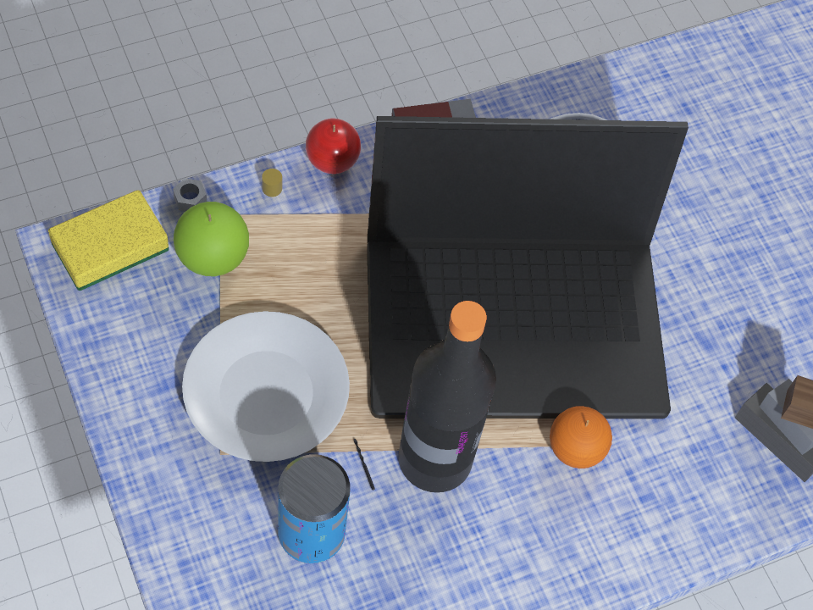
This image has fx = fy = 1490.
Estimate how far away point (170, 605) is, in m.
1.419
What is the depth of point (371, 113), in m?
2.508
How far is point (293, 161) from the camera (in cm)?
167.5
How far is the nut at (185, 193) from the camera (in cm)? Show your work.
Actual span ≈ 3.4 cm
Edge pixels: (174, 198), (203, 187)
Span in the image = sqrt((203 - 174)^2 + (198 - 187)^2) = 31 px
Depth = focal length * actual span / span in the image = 1490 * 3.4 / 31 = 163.4 cm
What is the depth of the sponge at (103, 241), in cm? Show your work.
Actual span ≈ 11.0 cm
Edge pixels: (61, 261), (156, 218)
Span in the image = sqrt((156 - 61)^2 + (261 - 218)^2) = 104 px
Depth = focal length * actual span / span in the image = 1490 * 11.0 / 104 = 157.6 cm
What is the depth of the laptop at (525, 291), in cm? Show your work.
Actual span ≈ 30.5 cm
Edge pixels: (523, 418), (528, 119)
Span in the image = sqrt((528 - 523)^2 + (418 - 119)^2) = 299 px
Depth = focal length * actual span / span in the image = 1490 * 30.5 / 299 = 152.0 cm
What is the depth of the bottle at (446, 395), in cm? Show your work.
Actual span ≈ 7.3 cm
Edge pixels: (410, 386), (489, 406)
Span in the image = sqrt((489 - 410)^2 + (406 - 386)^2) = 81 px
Depth = focal length * actual span / span in the image = 1490 * 7.3 / 81 = 134.3 cm
